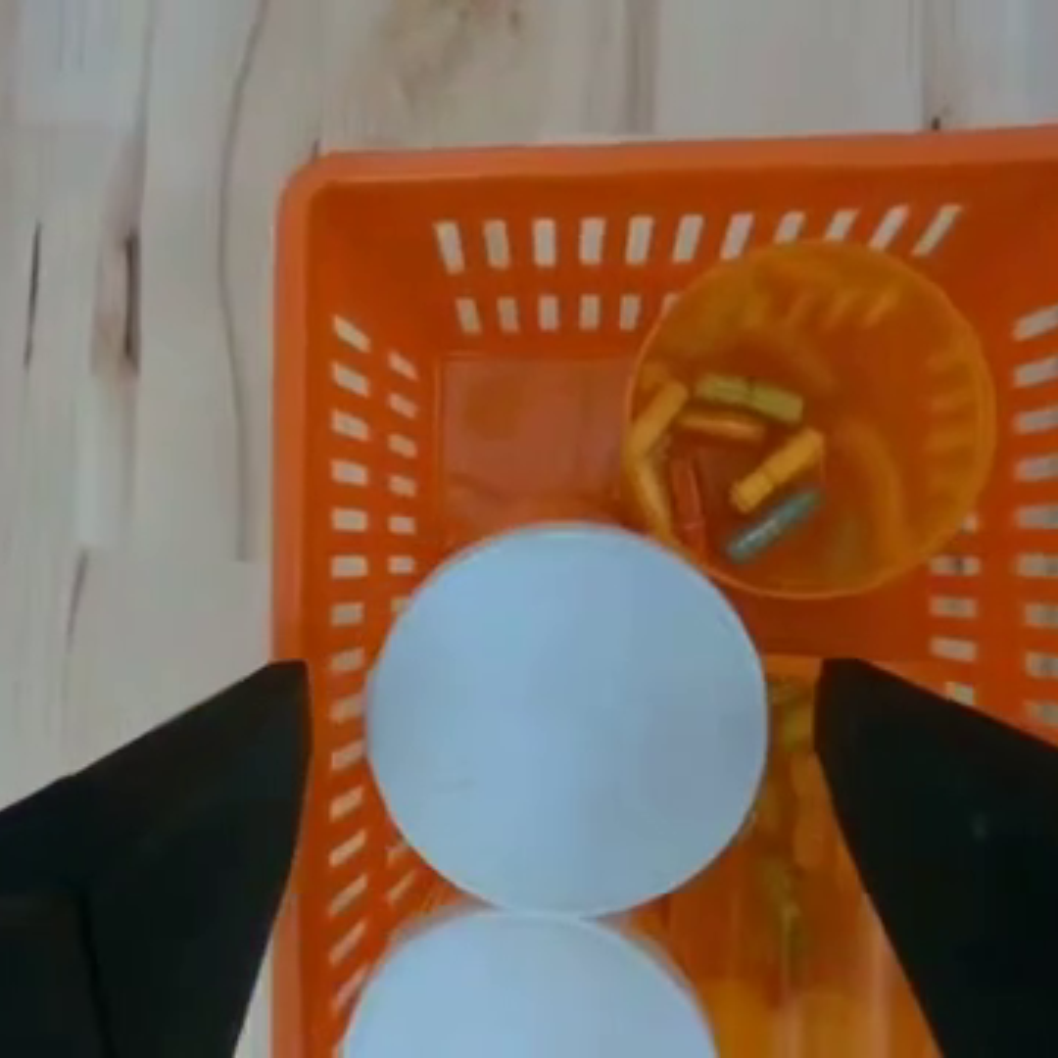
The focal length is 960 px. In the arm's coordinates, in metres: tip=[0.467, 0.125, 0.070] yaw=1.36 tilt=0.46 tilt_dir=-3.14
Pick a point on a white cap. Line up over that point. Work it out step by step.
White cap: pixel (568, 686)
Spot straight below the gripper: (574, 703)
Offset right in the image ≈ 0.000 m
Offset up in the image ≈ 0.002 m
Image right, in the arm's axes = (cos(yaw), sin(yaw)) = (cos(1.36), sin(1.36)) = (0.209, 0.978)
Image up, in the arm's axes = (-sin(yaw), cos(yaw)) = (-0.978, 0.209)
Move = offset right × image right + offset up × image up = 0.000 × (0.209, 0.978) + 0.002 × (-0.978, 0.209) = (-0.002, 0.000) m
New position = tip + move = (0.467, 0.125) + (-0.002, 0.000) = (0.465, 0.125) m
Length of the move = √((-0.002)² + 0.000²) = 0.002 m
Lined up before moving (within 0.02 m)? 0.002 < 0.02, so yes
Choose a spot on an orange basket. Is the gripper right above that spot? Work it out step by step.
Orange basket: pixel (483, 265)
Spot straight below the gripper: (574, 703)
Offset right in the image ≈ -0.013 m
Offset up in the image ≈ 0.063 m
Image right, in the arm's axes = (cos(yaw), sin(yaw)) = (cos(1.36), sin(1.36)) = (0.209, 0.978)
Image up, in the arm's axes = (-sin(yaw), cos(yaw)) = (-0.978, 0.209)
Move = offset right × image right + offset up × image up = -0.013 × (0.209, 0.978) + 0.063 × (-0.978, 0.209) = (-0.064, 0.000) m
New position = tip + move = (0.467, 0.125) + (-0.064, 0.000) = (0.403, 0.125) m
Length of the move = √((-0.064)² + 0.000²) = 0.064 m
Lined up (within 0.02 m)? 0.064 ≥ 0.02, so no
